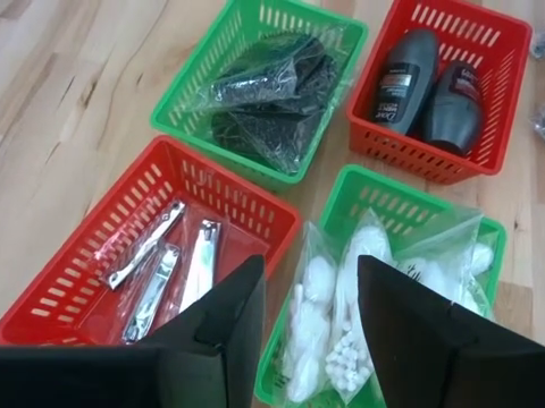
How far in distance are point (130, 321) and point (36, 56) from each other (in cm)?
26.2

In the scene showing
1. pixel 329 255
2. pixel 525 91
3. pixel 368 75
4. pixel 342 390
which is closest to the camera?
pixel 342 390

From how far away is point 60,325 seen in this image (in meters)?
0.24

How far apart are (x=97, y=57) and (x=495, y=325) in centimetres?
37.8

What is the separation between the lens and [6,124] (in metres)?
0.31

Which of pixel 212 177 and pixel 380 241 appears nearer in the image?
pixel 380 241

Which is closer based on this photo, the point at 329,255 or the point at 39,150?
the point at 329,255

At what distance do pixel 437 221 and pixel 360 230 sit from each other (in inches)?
2.65

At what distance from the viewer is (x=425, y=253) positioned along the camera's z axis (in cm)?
21.1

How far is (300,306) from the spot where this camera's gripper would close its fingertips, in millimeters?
94

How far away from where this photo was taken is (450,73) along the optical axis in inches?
12.01

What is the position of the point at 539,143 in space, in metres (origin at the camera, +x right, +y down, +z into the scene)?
(0.240, -0.055, 0.321)

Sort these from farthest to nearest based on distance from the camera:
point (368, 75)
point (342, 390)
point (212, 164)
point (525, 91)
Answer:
point (525, 91)
point (368, 75)
point (212, 164)
point (342, 390)

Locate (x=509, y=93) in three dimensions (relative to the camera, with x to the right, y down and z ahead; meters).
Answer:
(0.181, -0.085, 0.274)

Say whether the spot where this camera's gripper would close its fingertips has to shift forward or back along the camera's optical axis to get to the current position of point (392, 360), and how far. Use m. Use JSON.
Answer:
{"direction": "back", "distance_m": 0.029}

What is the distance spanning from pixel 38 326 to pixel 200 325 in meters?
0.21

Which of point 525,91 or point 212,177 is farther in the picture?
point 525,91

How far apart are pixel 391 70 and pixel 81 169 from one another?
265mm

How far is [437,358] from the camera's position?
0.203 feet

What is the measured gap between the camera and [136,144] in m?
0.31

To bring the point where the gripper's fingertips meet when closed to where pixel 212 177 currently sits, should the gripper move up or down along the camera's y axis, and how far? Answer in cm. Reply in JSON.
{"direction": "up", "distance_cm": 3.8}

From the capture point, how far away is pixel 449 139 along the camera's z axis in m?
0.27

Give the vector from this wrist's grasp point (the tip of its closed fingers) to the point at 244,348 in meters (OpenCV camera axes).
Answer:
(-0.019, 0.009, -0.036)

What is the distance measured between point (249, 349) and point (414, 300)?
3.6 cm

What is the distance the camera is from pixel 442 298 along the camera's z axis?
0.249ft

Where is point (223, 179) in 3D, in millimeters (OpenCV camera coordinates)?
(-32, -16, 244)

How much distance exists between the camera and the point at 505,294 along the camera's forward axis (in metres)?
0.27
